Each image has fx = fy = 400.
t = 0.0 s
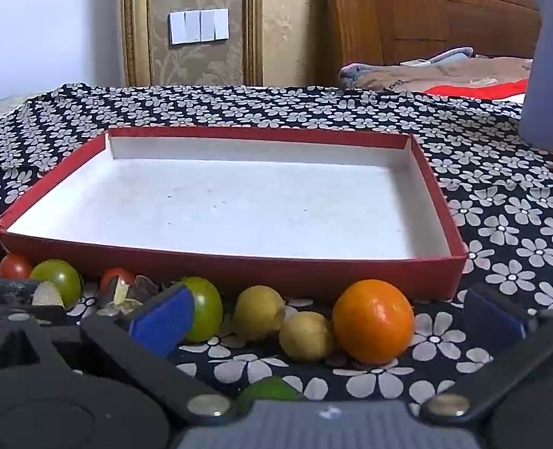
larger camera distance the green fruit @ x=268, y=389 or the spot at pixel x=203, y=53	the spot at pixel x=203, y=53
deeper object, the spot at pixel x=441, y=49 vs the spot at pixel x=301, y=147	the spot at pixel x=441, y=49
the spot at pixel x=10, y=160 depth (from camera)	0.452 m
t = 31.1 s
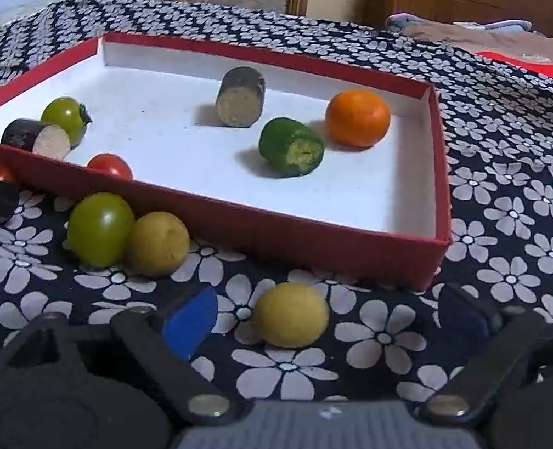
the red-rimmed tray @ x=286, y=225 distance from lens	0.172 m
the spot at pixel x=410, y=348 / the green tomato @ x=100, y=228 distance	0.142 m
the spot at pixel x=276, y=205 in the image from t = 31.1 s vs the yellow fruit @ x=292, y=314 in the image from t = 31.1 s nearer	the yellow fruit @ x=292, y=314 in the image from t = 31.1 s
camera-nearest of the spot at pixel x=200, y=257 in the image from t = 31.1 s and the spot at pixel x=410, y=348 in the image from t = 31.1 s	the spot at pixel x=410, y=348 in the image from t = 31.1 s
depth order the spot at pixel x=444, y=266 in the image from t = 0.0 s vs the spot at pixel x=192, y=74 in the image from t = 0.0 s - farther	the spot at pixel x=192, y=74 in the image from t = 0.0 s
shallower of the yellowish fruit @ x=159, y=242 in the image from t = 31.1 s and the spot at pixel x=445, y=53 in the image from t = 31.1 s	the yellowish fruit @ x=159, y=242 in the image from t = 31.1 s
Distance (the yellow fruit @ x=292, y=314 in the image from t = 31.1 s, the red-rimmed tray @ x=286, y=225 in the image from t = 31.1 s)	0.042 m
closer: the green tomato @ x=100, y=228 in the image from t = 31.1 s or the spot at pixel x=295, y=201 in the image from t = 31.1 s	the green tomato @ x=100, y=228 in the image from t = 31.1 s
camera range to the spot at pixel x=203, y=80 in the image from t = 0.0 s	1.117 m
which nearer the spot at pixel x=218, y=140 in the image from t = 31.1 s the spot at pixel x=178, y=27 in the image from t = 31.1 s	the spot at pixel x=218, y=140 in the image from t = 31.1 s
